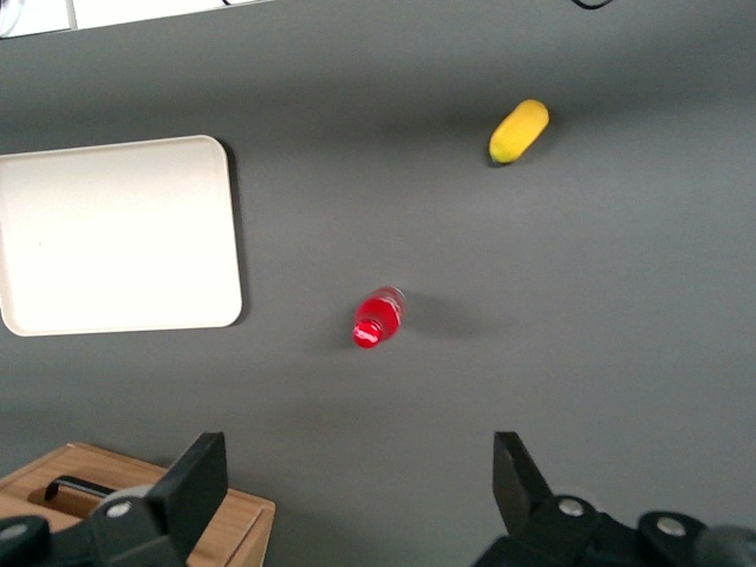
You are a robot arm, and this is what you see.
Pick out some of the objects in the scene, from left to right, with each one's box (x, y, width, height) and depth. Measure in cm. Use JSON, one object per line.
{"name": "white tray", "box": [0, 136, 242, 199], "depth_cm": 65.4}
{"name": "wooden box", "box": [0, 443, 275, 124], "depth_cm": 57.9}
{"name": "red bottle", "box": [352, 287, 53, 61], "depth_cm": 48.4}
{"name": "yellow mango", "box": [489, 99, 60, 65], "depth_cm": 54.6}

